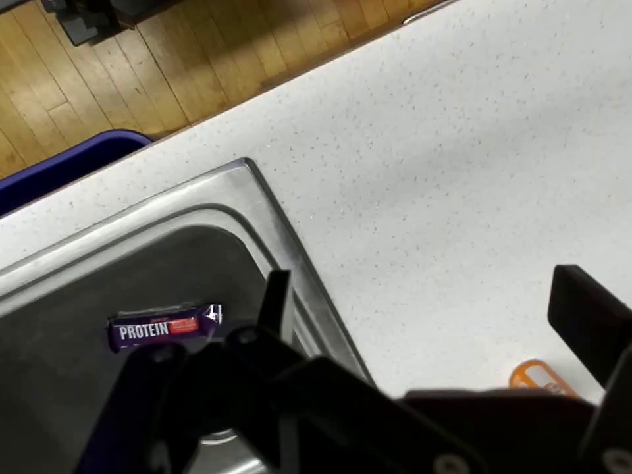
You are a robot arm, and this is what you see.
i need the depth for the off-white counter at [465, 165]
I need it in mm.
479 mm
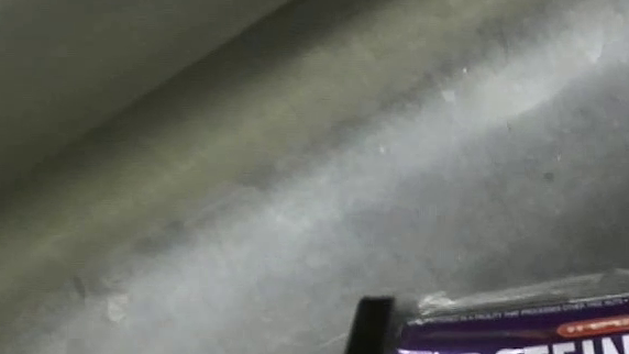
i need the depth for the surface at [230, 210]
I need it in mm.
237 mm
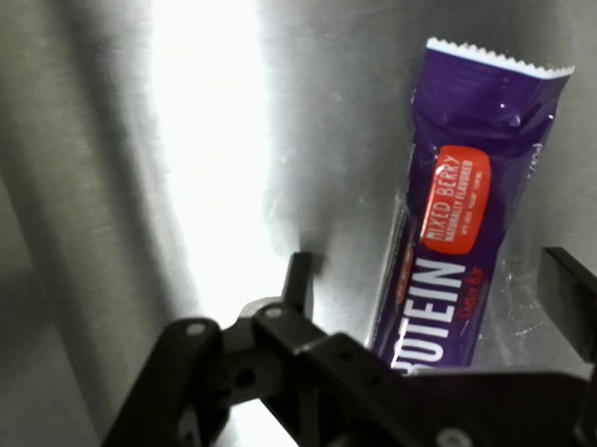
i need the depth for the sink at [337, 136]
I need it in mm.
160 mm
